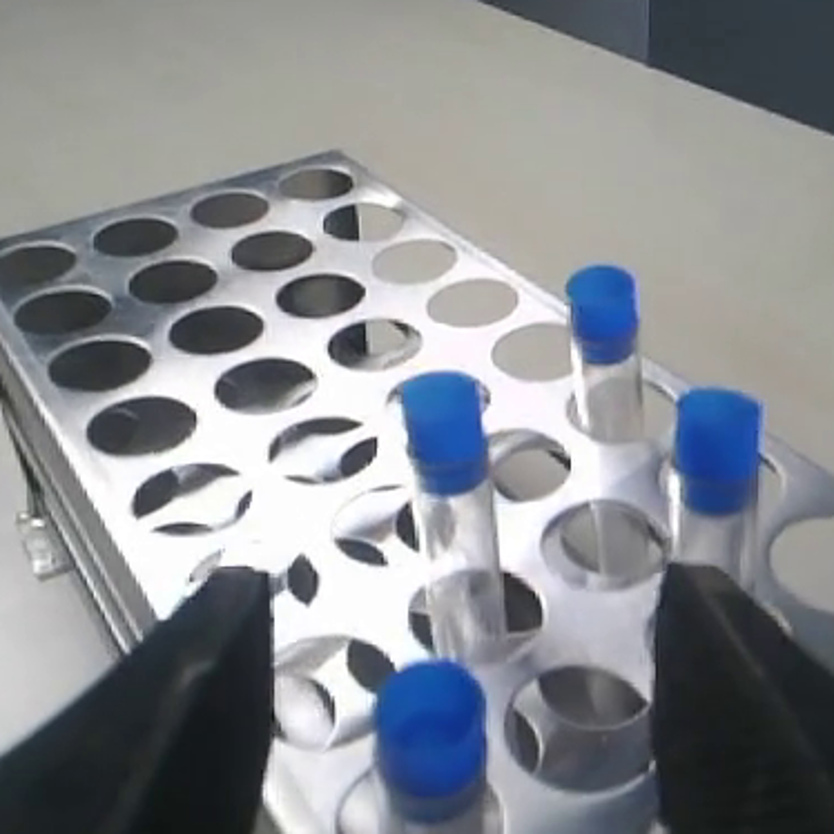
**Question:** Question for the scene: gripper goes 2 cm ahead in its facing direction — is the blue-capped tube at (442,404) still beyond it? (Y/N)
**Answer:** Y

